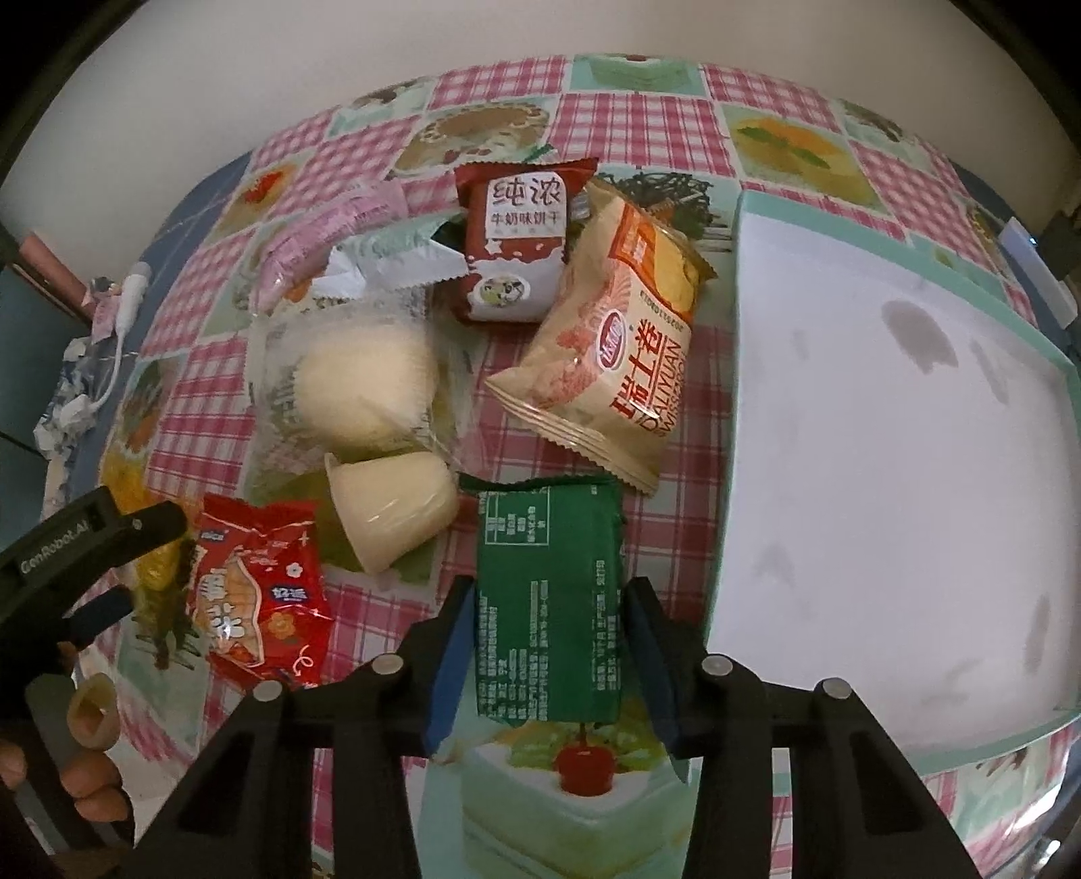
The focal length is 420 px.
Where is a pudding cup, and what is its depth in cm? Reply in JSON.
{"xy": [388, 508], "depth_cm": 12.0}
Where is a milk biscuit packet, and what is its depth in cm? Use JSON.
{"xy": [513, 244], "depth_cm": 14.2}
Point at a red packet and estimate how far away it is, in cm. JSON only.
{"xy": [260, 588], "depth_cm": 11.9}
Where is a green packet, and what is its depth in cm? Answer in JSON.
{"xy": [549, 601], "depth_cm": 11.0}
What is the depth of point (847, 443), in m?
0.133
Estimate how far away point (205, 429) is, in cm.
18.5
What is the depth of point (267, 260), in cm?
17.0
